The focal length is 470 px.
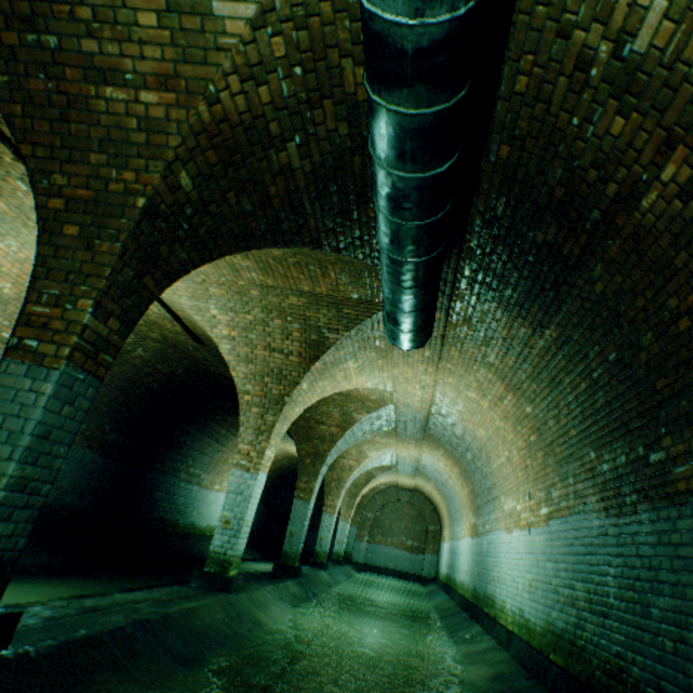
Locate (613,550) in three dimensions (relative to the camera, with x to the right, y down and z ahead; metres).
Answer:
(2.57, 1.95, 4.32)

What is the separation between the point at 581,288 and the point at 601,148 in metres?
1.47

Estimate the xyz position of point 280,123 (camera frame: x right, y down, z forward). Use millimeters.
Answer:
(-513, -1796, 3912)

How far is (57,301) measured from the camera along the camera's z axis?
12.1ft

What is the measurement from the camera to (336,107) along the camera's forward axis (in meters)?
3.89

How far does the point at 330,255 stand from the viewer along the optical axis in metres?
5.89

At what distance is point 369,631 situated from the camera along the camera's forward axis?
30.4ft

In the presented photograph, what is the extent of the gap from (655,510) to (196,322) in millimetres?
7630

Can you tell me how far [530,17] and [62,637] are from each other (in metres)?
5.53

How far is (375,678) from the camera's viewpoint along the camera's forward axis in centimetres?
604

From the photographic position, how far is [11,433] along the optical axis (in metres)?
3.35

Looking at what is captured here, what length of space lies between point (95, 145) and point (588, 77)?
356cm

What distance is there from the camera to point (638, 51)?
2.73m

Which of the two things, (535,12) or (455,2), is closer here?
(455,2)

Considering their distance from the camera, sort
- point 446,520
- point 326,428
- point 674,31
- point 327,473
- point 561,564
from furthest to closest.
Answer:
point 446,520
point 327,473
point 326,428
point 561,564
point 674,31

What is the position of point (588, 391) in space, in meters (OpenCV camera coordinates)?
(2.70, 0.50, 5.06)

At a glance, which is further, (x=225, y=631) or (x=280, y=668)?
(x=225, y=631)

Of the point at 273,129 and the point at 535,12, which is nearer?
the point at 535,12

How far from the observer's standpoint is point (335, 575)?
1672 cm

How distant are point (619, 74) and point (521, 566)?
7.20 m

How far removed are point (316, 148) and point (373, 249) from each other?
169 centimetres

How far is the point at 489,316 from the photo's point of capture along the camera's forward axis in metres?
6.28

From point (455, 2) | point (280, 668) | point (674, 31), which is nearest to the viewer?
point (455, 2)
